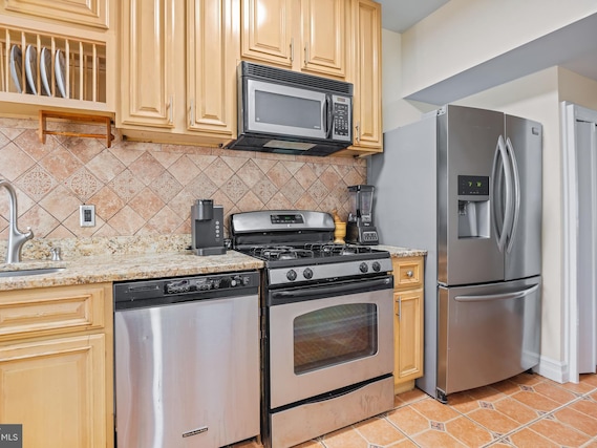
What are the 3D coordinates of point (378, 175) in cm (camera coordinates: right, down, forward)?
(61, -37, 255)

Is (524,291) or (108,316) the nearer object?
(108,316)

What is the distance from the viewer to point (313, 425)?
5.50 feet

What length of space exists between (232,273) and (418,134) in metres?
1.51

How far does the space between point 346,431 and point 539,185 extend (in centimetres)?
210

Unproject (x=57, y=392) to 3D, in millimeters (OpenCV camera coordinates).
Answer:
(-956, 669, 1250)

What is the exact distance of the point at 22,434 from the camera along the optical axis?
3.95 ft

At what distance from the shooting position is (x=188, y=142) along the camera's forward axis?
2018 millimetres

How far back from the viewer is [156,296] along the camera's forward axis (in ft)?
4.48

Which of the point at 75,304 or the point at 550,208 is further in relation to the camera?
the point at 550,208

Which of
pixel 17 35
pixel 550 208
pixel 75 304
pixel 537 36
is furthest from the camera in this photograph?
pixel 550 208

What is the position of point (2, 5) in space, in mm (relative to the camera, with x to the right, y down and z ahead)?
(-1338, -985, 1417)

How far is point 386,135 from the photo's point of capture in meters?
2.45

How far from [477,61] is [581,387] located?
2327mm

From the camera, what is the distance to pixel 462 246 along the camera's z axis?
79.9 inches

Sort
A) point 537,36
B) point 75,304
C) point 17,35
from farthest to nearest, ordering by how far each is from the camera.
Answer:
point 537,36
point 17,35
point 75,304

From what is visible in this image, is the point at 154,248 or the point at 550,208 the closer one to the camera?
the point at 154,248

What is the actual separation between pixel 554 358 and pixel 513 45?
213 cm

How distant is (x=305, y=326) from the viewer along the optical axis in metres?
1.68

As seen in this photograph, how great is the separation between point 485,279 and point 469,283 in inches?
5.2

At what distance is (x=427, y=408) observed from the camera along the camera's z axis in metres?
1.99

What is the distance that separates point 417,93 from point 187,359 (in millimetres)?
2706

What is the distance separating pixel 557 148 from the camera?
7.69 feet
